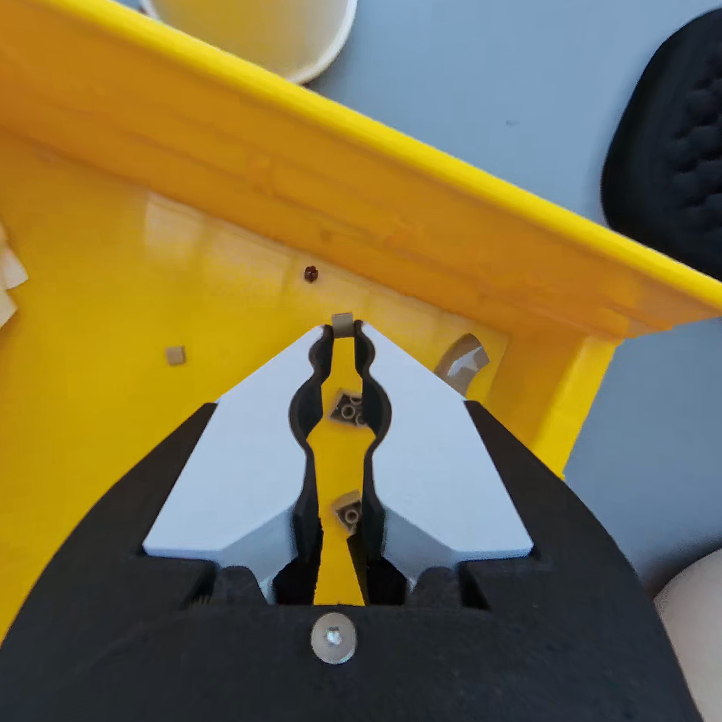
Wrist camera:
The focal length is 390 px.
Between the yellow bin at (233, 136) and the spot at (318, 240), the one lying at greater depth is the spot at (318, 240).
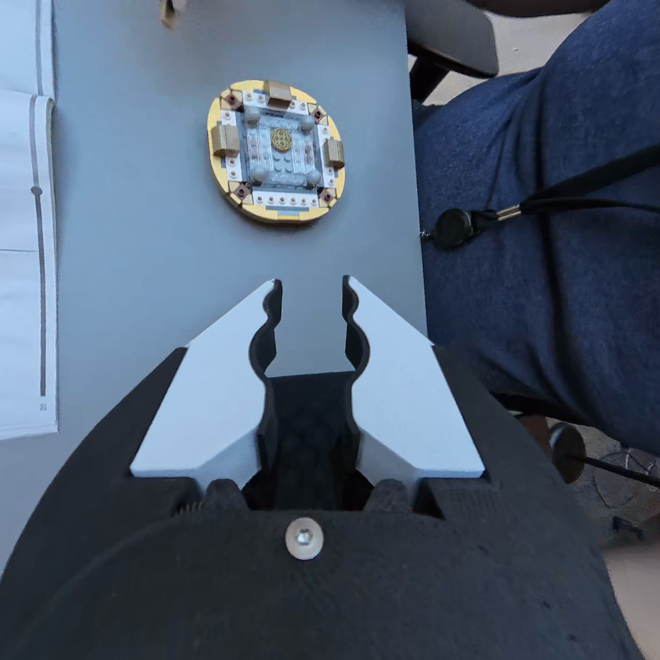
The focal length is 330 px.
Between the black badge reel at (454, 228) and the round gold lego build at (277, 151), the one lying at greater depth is the black badge reel.
